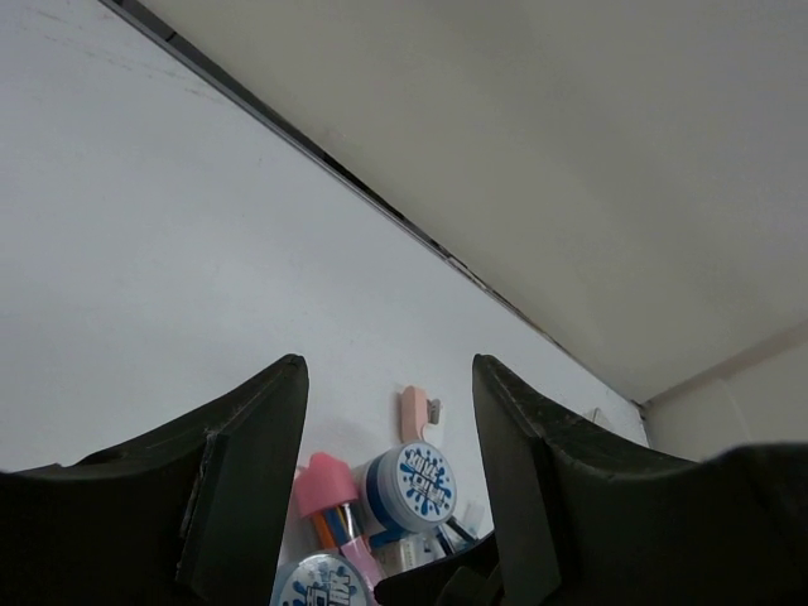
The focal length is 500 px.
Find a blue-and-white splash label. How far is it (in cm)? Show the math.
Pixel: (424, 476)
Edge pixels: (407, 446), (446, 517)
Apparent size = sqrt((446 - 407)^2 + (517 - 446)^2) = 81 px
True size ≈ 5.7 cm
Depth = focal length * true size / apparent size = 500 * 5.7 / 81 = 35.2 cm
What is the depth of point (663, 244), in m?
0.72
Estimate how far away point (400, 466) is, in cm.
35.3
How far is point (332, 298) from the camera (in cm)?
50.2
